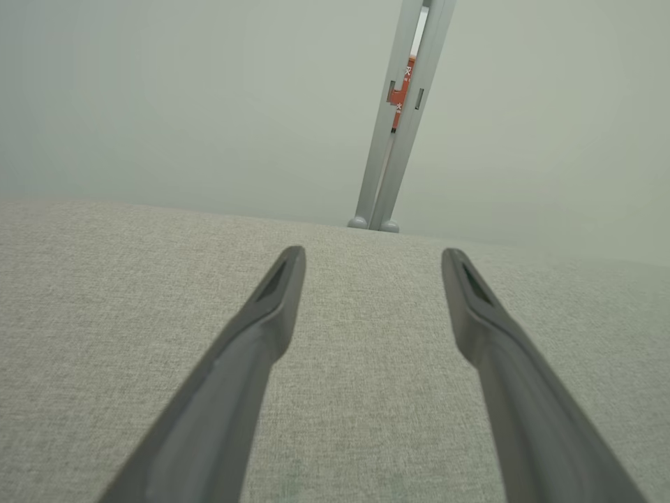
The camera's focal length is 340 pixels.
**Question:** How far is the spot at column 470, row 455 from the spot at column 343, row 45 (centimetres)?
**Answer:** Roughly 55.6 centimetres

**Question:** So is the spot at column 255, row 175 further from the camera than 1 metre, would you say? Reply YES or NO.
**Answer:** NO

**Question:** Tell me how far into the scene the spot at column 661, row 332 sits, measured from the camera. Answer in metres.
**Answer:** Roughly 0.297 metres

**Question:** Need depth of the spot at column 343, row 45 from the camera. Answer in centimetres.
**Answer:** Roughly 52.1 centimetres

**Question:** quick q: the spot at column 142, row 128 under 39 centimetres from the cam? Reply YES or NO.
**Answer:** NO

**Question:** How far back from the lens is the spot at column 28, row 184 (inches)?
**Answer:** Roughly 24.1 inches

